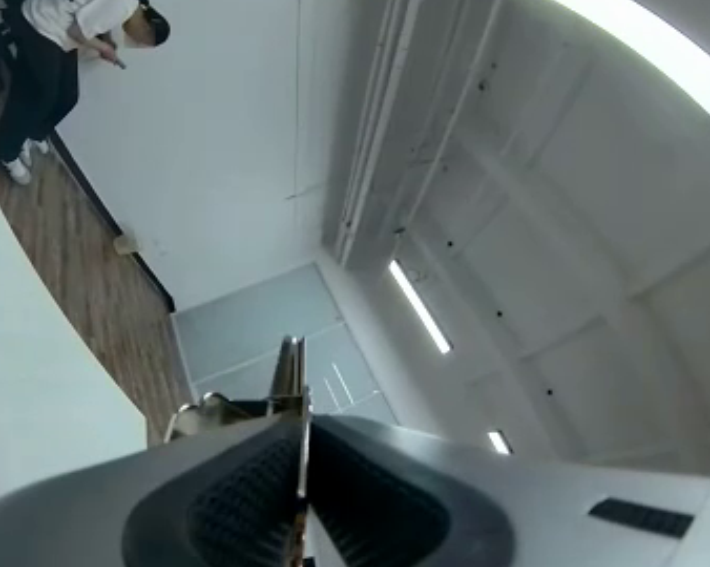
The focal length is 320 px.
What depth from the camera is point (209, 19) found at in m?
1.666

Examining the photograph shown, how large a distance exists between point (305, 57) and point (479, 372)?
14.433 feet

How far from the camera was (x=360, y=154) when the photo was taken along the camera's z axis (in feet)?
10.850

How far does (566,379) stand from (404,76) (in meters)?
3.700

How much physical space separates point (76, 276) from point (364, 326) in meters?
3.784

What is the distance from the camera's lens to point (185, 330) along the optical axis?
13.665 feet

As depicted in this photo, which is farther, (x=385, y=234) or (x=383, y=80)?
(x=385, y=234)

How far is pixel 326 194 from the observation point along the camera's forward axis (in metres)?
4.253

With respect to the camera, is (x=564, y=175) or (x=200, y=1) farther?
(x=564, y=175)

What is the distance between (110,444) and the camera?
427 millimetres

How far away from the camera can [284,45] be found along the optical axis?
215.0 centimetres

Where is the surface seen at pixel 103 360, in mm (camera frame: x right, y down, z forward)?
(-1773, 580, 1822)

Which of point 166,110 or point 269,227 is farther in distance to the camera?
point 269,227

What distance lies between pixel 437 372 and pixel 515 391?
4.162 feet

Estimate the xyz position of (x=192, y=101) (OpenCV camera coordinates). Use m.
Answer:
(-1.303, -1.507, 2.150)

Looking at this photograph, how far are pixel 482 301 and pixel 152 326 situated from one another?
4.088m

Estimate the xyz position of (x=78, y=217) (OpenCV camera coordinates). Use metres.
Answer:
(-2.258, -0.536, 1.991)

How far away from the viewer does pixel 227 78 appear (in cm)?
214.9

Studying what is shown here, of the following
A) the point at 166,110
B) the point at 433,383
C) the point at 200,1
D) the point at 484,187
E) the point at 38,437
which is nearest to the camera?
the point at 38,437

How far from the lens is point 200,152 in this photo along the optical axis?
262.0cm

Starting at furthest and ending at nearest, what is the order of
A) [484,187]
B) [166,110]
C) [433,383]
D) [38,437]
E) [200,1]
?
[433,383]
[484,187]
[166,110]
[200,1]
[38,437]

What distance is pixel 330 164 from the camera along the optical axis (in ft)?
12.428

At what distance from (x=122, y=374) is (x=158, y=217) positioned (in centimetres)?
177.7
